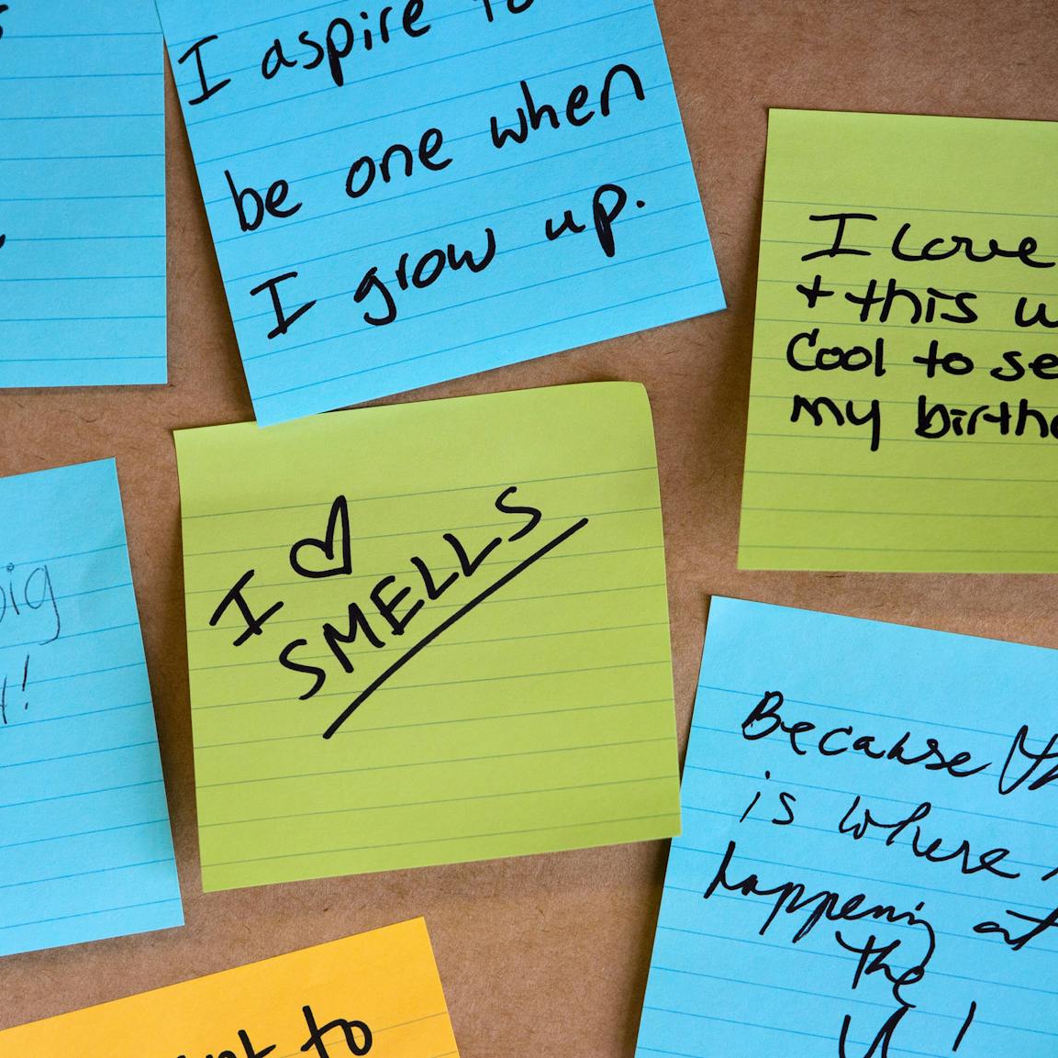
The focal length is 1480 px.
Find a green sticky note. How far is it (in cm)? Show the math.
Position in the image: (426, 634)
Endpoints: (199, 767), (657, 500)
Size in the image = √((657 - 199)² + (767 - 500)²) = 530 px
Physical size ≈ 10.7 cm
Depth = focal length × physical size / size in the image = 1480 × 10.7 / 530 = 29.9 cm
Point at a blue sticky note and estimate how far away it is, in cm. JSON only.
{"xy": [911, 845], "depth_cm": 31.3}
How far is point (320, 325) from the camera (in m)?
0.290
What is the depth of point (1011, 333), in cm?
29.7
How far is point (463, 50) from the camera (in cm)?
28.5
